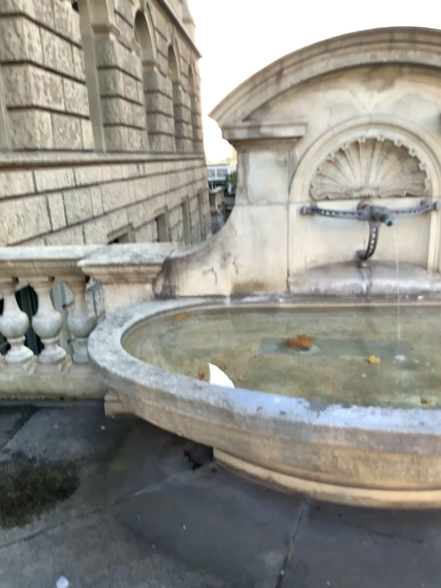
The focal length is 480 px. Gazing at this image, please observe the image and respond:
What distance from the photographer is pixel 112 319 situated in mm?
2662

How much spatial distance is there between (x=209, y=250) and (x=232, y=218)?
26cm

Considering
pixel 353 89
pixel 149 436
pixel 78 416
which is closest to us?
pixel 353 89

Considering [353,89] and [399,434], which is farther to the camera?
[353,89]

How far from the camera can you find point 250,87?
2.51 m

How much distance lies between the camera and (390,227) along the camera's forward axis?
289cm

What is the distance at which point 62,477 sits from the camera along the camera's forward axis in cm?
257

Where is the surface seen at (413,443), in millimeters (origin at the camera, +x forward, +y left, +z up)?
(1548, -624, -501)

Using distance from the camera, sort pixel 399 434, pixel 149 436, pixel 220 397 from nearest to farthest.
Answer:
1. pixel 399 434
2. pixel 220 397
3. pixel 149 436

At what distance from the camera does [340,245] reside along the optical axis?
2.94 m

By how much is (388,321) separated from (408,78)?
1.36m

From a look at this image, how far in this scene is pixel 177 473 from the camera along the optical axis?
101 inches

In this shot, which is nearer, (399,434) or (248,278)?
(399,434)

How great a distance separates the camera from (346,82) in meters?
2.59

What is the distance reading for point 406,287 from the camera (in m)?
2.83

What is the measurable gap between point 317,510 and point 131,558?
2.83 feet

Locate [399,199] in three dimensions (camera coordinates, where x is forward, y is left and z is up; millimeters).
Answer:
(2801, -1049, 511)

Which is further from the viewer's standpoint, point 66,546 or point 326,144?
point 326,144

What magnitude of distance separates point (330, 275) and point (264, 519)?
4.67 feet

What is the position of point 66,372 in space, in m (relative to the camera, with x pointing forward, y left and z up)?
(3.42, 1.09, -0.60)

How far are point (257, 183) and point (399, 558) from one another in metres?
1.97

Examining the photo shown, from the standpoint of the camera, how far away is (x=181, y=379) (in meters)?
1.90

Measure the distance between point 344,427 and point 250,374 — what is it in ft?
4.23
